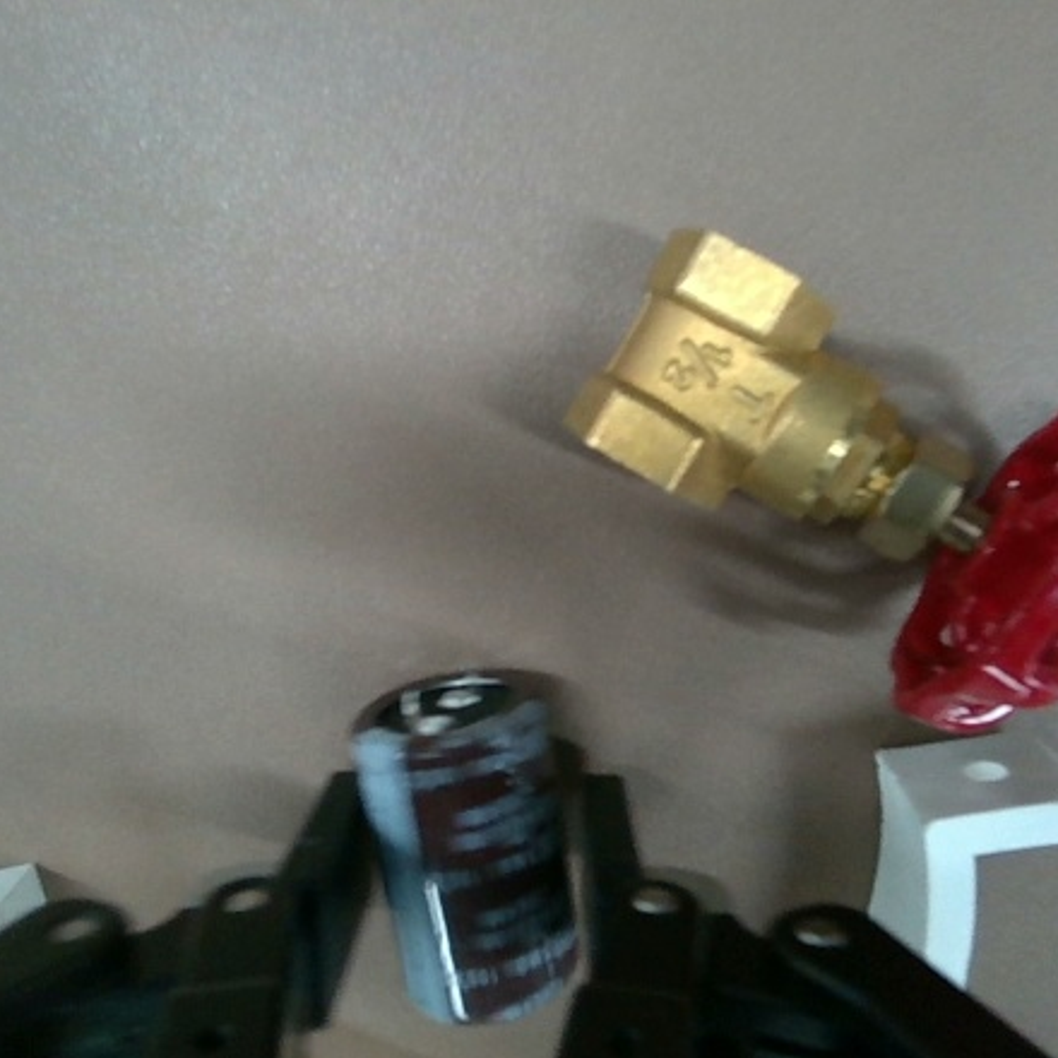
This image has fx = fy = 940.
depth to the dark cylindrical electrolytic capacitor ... 135 mm.
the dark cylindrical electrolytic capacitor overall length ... 52 mm.
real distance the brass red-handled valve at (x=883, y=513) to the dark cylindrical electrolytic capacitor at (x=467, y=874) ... 78 mm.
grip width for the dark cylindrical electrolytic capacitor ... 30 mm.
